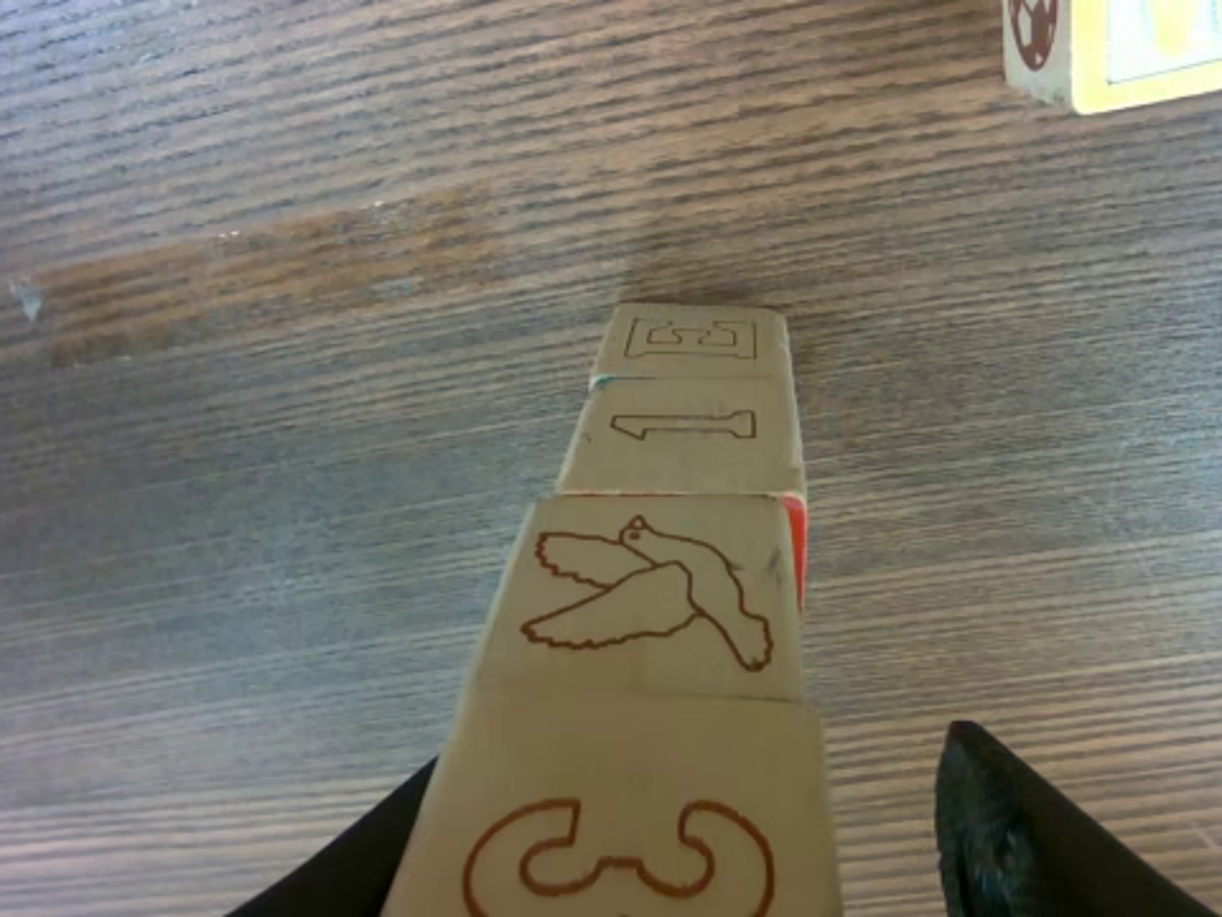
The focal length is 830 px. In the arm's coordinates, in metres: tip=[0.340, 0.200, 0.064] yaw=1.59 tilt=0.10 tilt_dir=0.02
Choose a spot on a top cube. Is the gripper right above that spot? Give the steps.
Top cube: pixel (650, 829)
Where the gripper would land: (732, 441)
Gap right in the image: about -0.006 m
Gap up in the image: about 0.025 m, after correcting for the viewing angle (in raw pixels, the point is below the landing spot)
Image right, in the arm's axes = (cos(yaw), sin(yaw)) = (cos(1.59), sin(1.59)) = (-0.019, 1.000)
Image up, in the arm's axes = (-sin(yaw), cos(yaw)) = (-1.000, -0.019)
Move = gap right * image right + gap up * image up = -0.006 * (-0.019, 1.000) + 0.025 * (-1.000, -0.019) = (-0.025, -0.006) m
New position = tip + move = (0.340, 0.200) + (-0.025, -0.006) = (0.315, 0.194) m
Length of the move = sqrt((-0.025)^2 + (-0.006)^2) = 0.026 m
Lined up (within 0.02 m)? 0.026 >= 0.02, so no
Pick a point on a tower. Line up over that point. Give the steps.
Tower: pixel (665, 612)
Where the gripper would land: (732, 441)
Gap right in the image: about -0.007 m
Gap up in the image: about 0.025 m, after correcting for the viewing angle (in raw pixels, the point is below the landing spot)
Image right, in the arm's axes = (cos(yaw), sin(yaw)) = (cos(1.59), sin(1.59)) = (-0.019, 1.000)
Image up, in the arm's axes = (-sin(yaw), cos(yaw)) = (-1.000, -0.019)
Move = gap right * image right + gap up * image up = -0.007 * (-0.019, 1.000) + 0.025 * (-1.000, -0.019) = (-0.025, -0.007) m
New position = tip + move = (0.340, 0.200) + (-0.025, -0.007) = (0.315, 0.193) m
Length of the move = sqrt((-0.025)^2 + (-0.007)^2) = 0.026 m
Lined up before the move (within 0.02 m)? 0.026 >= 0.02, so no
